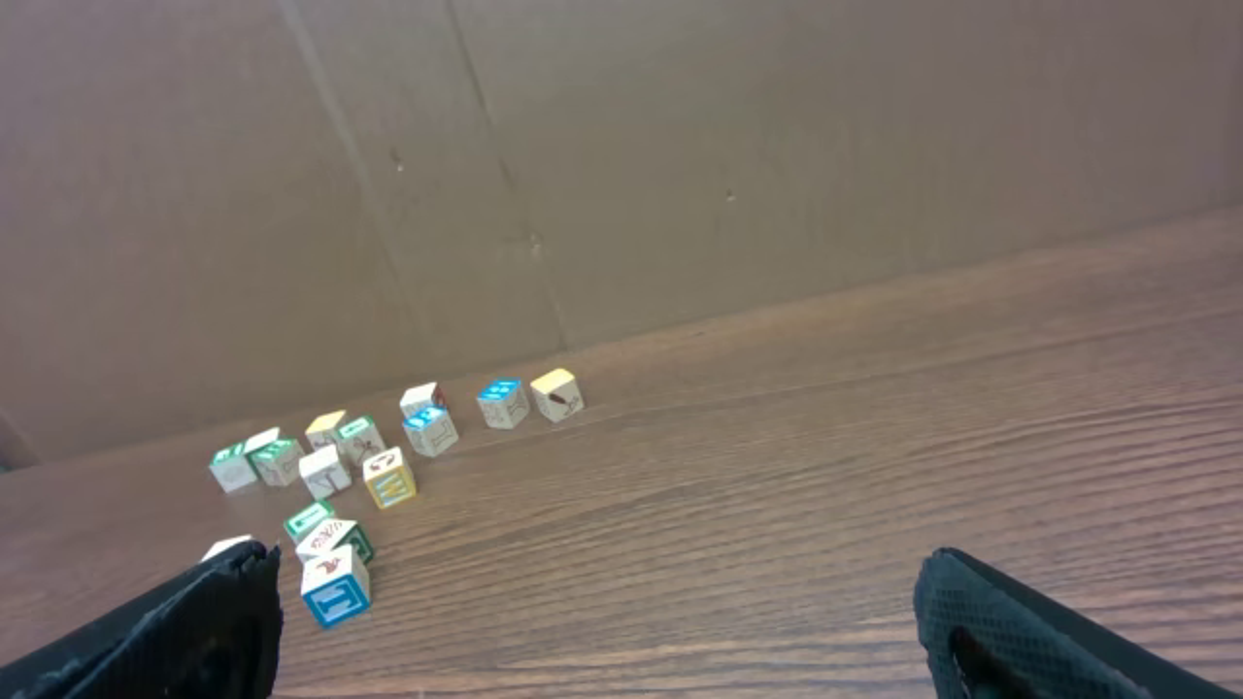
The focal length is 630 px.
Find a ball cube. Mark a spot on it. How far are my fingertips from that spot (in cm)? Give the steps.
Where the fingertips would meet: at (614, 578), depth ≈ 9.5 cm
Ball cube: at (502, 399), depth ≈ 52.7 cm
Ahead = object depth − fingertip depth = 52.7 − 9.5 = 43.2 cm
Right of the fingertips ≈ -9.5 cm
Down from the fingertips ≈ 0.9 cm
Total distance = √(ahead² + right² + down²) = √(43.2² + (-9.5)² + 0.9²) = 44.2 cm
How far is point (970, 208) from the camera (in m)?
0.558
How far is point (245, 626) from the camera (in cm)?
8.6
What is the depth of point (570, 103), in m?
0.554
